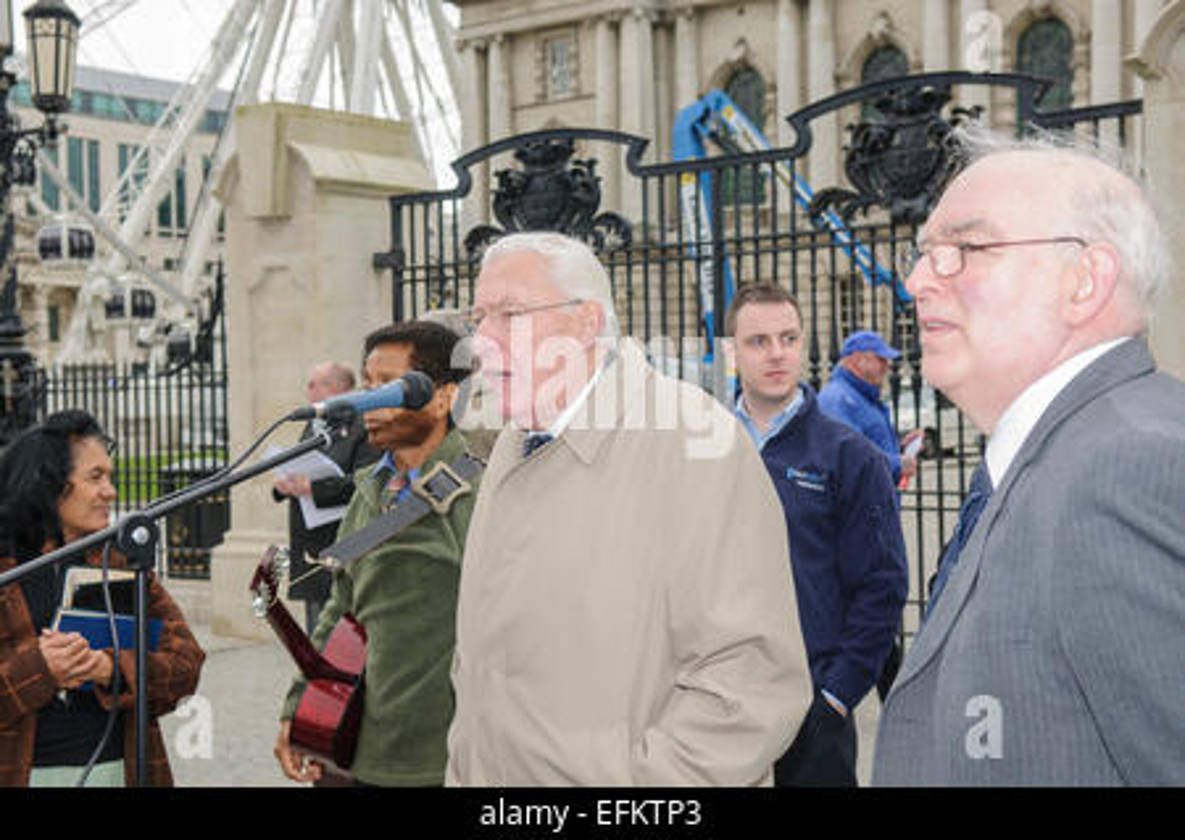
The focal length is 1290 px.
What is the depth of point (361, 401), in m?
2.776
